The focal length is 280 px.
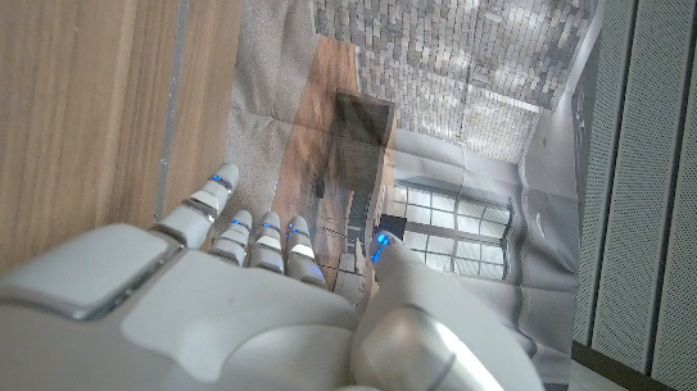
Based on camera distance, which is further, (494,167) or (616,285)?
(616,285)

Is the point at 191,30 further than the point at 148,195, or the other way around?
the point at 191,30

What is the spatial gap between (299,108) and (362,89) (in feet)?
0.427

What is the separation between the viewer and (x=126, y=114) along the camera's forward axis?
16.3 cm

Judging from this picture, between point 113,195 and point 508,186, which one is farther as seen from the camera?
point 508,186

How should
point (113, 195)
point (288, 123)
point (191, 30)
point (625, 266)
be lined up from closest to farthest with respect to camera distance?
point (113, 195)
point (191, 30)
point (288, 123)
point (625, 266)

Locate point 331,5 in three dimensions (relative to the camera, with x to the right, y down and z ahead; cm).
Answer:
(-3.5, -34.2, 55.7)

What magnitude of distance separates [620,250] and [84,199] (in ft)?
5.737

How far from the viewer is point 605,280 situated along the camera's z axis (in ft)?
4.410

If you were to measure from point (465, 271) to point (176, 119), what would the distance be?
1.999ft

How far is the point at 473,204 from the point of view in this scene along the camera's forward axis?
0.642 meters

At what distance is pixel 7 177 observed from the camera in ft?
0.299

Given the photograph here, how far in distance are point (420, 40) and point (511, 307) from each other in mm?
577

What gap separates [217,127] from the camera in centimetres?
41.2

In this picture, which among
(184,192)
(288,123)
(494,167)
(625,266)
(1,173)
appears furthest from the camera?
(625,266)

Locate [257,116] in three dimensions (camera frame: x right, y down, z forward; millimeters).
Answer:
(-171, -137, 516)

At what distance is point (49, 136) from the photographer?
10.8 centimetres

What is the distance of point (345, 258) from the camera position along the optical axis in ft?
1.764

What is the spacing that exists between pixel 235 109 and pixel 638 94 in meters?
1.674

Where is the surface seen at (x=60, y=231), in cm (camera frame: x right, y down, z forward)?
(-13.4, 1.5, 12.0)

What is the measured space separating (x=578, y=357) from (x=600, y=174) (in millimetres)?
774

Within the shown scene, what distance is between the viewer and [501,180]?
0.662 meters

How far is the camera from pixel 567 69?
2.385 ft
